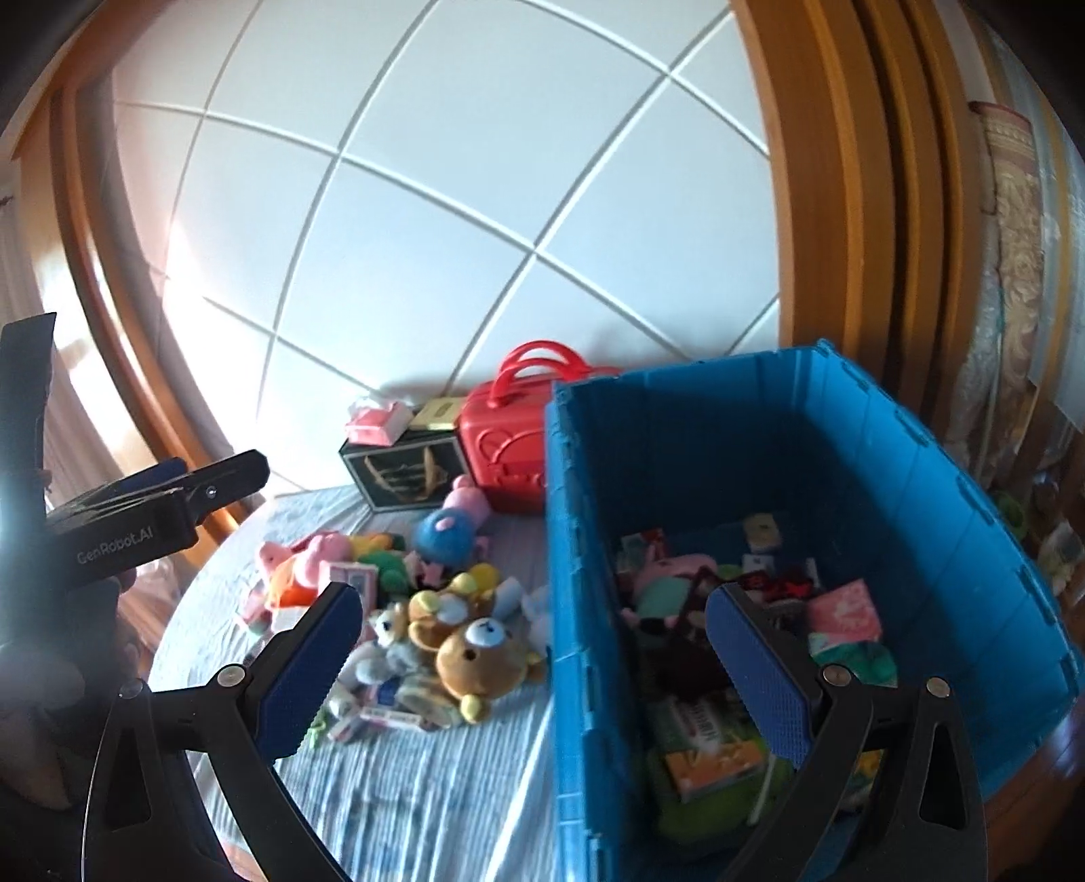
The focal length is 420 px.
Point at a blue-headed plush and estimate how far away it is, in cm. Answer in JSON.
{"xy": [445, 533], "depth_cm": 63.7}
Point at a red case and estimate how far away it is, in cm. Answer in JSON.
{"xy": [501, 454], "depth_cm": 70.2}
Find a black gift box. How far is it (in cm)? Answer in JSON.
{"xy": [407, 475], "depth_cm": 81.8}
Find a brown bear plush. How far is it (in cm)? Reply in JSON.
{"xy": [482, 658], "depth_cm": 47.1}
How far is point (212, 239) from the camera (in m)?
0.635
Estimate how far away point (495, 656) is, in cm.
47.9
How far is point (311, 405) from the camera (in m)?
0.902
